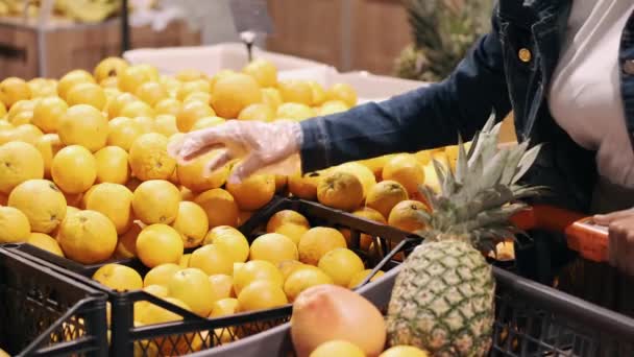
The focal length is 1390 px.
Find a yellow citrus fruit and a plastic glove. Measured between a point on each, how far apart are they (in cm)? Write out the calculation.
Yellow citrus fruit: pixel (88, 237), depth ≈ 178.4 cm
Plastic glove: pixel (245, 147), depth ≈ 181.3 cm
Gap in the image plane ≈ 23.2 cm
Depth gap = 181.3 - 178.4 = 2.9 cm
Total distance = √(gap in the image plane² + depth gap²) = √(23.2² + 2.9²) = 23.4 cm
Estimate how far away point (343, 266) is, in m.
1.78
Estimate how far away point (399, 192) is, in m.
1.96
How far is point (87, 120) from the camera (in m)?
1.95
